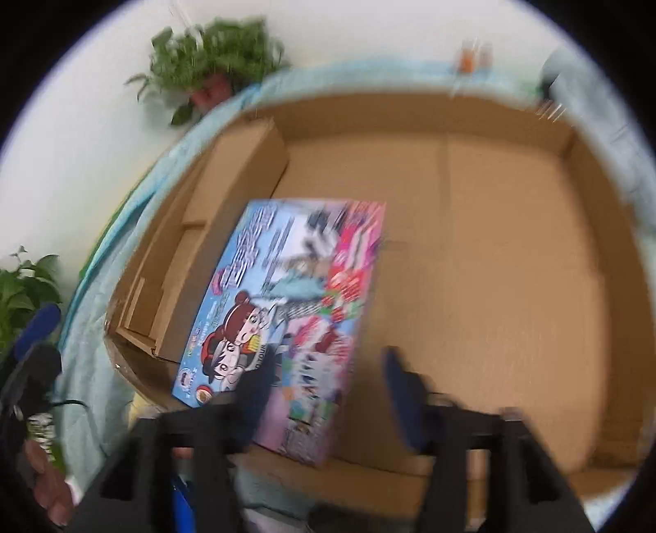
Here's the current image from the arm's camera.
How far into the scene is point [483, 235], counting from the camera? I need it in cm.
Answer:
18.6
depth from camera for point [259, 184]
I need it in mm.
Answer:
240
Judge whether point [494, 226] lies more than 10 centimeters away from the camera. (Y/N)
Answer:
Y.
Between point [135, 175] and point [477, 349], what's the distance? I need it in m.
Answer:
0.898
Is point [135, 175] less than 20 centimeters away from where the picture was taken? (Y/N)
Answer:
N.
